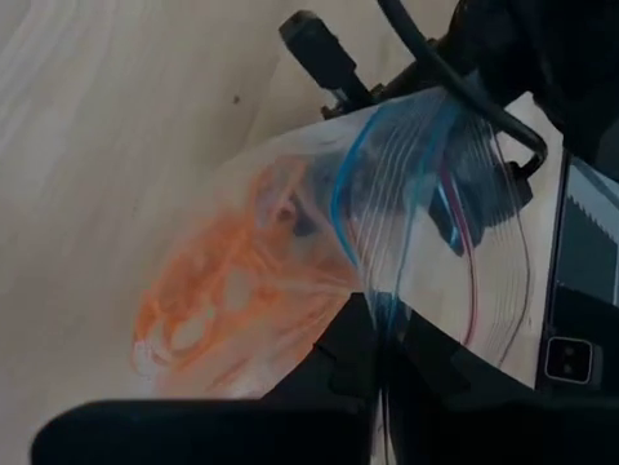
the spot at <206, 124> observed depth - 27 cm
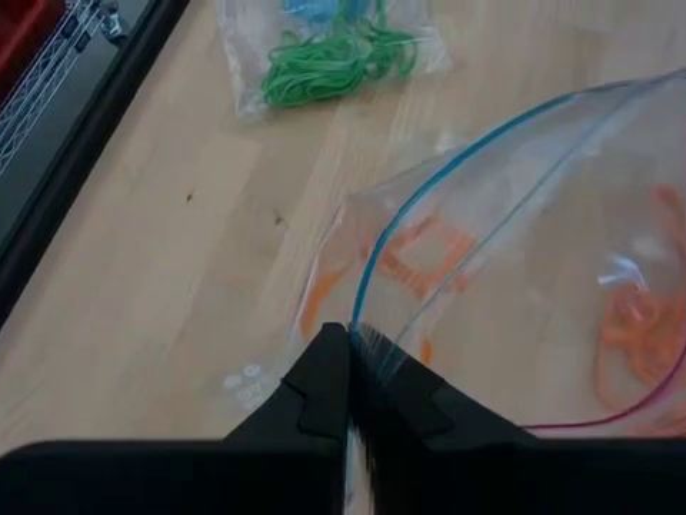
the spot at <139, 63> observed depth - 37 cm
